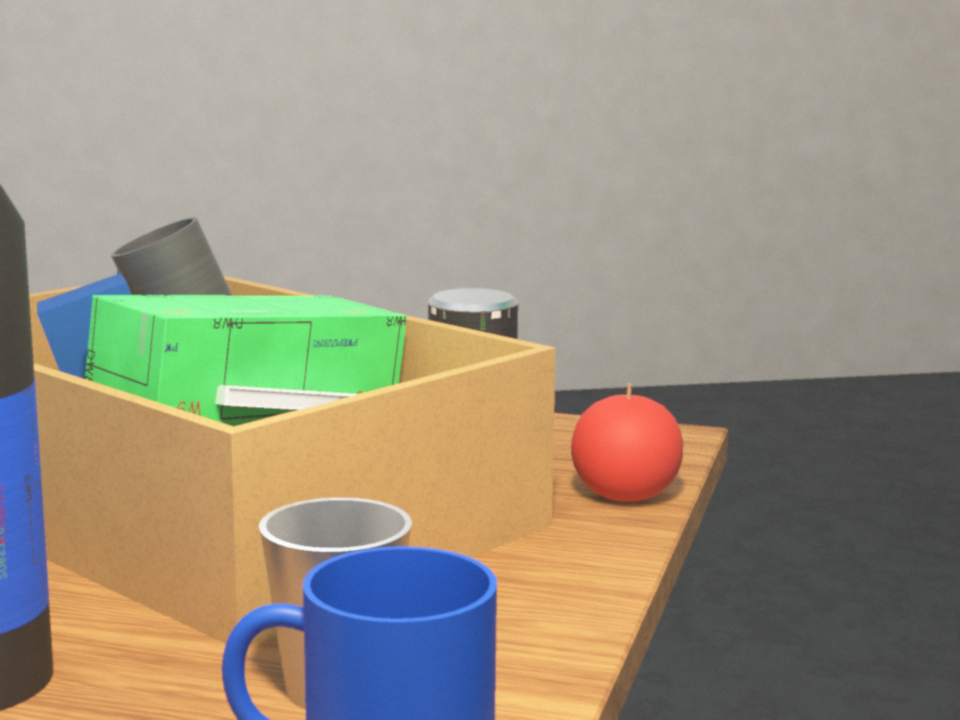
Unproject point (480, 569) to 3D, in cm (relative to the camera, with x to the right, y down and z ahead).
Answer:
(0.0, 9.2, 66.4)

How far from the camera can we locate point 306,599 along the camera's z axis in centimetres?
63.3

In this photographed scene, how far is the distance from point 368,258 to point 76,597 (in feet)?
8.798

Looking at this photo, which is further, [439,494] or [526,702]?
[439,494]

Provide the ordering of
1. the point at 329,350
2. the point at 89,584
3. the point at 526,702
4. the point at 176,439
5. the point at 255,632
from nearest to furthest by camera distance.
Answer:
the point at 255,632
the point at 526,702
the point at 176,439
the point at 89,584
the point at 329,350

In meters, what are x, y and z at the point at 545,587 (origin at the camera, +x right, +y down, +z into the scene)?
(0.039, 0.134, 0.890)

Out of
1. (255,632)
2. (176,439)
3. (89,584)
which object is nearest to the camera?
(255,632)

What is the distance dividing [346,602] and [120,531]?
0.763ft

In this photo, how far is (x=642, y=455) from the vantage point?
3.281 feet

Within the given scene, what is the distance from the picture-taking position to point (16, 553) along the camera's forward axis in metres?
0.726

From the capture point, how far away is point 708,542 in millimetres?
2712

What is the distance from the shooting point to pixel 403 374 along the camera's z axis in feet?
3.438

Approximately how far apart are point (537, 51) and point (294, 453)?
2.795 meters

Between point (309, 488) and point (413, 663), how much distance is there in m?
0.226

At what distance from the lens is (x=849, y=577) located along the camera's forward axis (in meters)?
2.559

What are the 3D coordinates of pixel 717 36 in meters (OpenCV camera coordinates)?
(0.561, -0.764, 3.568)

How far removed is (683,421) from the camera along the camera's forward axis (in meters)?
3.452

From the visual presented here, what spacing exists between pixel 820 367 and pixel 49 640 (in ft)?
10.685

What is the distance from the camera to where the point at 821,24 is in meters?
3.614

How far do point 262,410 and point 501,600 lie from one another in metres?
0.196

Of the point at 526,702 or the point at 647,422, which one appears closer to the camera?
the point at 526,702

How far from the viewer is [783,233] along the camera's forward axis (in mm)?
3724
